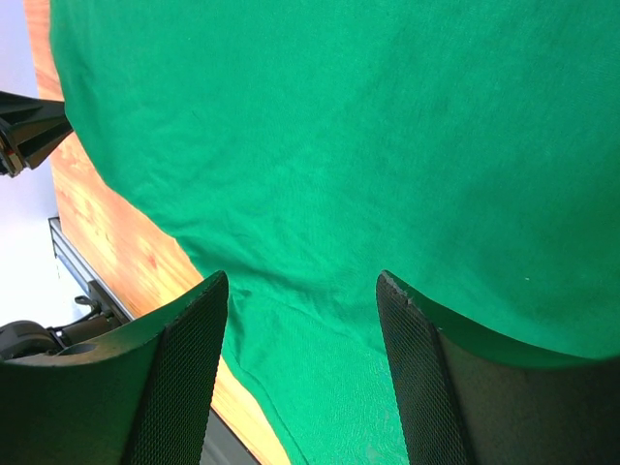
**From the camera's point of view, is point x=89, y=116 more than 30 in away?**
nope

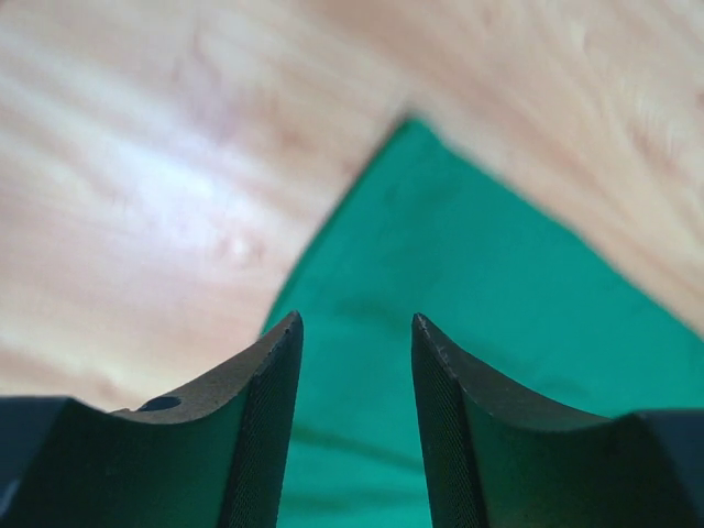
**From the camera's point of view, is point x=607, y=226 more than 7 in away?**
yep

